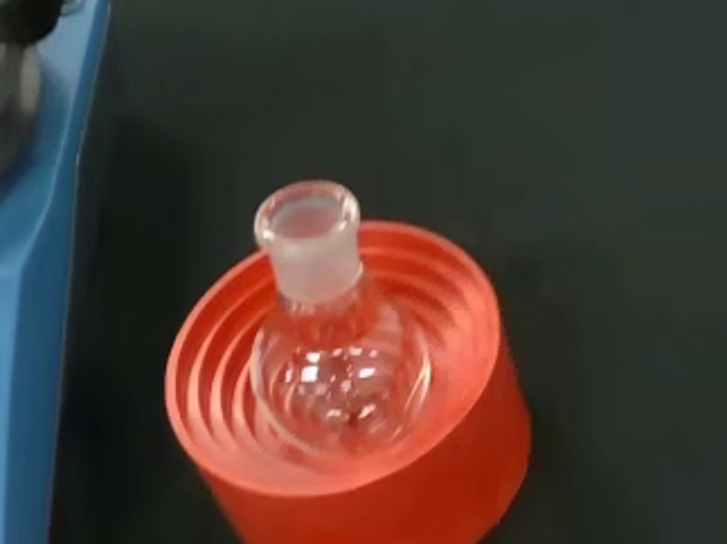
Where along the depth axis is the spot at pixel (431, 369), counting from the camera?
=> 37.3 centimeters.
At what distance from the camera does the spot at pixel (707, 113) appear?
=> 46.4 centimeters.
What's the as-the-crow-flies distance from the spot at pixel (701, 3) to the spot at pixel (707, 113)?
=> 6.0 centimeters.
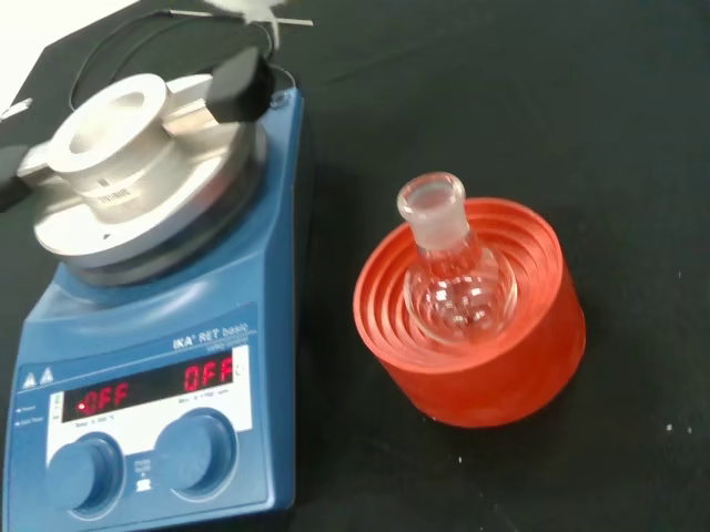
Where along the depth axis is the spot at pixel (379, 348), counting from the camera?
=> 28.9 centimeters.
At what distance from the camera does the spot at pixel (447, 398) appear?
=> 28.0 centimeters.
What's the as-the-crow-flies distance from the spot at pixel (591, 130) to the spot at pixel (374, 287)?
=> 16.4 centimeters.
